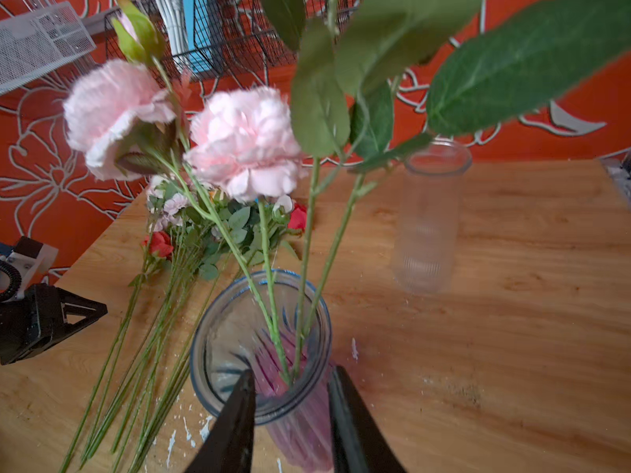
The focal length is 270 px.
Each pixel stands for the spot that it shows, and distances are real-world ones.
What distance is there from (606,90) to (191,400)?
0.801 metres

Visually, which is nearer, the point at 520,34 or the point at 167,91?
the point at 520,34

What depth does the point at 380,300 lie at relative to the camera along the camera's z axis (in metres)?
0.423

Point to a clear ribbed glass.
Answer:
(428, 217)

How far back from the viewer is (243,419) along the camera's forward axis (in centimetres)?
7.1

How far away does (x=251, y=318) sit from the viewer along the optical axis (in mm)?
218

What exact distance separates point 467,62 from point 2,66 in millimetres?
742

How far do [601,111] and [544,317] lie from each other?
380 millimetres

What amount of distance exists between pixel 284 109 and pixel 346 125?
41 millimetres

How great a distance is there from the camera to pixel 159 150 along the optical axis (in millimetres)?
166

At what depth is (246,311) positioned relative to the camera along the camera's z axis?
0.705 ft

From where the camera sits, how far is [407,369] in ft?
1.169

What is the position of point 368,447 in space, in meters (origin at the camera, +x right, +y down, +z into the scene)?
(0.012, 0.045, 0.063)

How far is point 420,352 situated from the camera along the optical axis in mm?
366

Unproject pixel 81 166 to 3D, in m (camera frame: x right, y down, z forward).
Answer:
(-0.657, -0.184, 0.678)

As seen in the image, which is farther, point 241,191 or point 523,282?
point 523,282

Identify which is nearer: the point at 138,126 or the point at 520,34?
the point at 520,34

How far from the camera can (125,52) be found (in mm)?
154

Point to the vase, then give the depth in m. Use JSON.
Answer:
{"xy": [259, 348], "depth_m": 0.224}
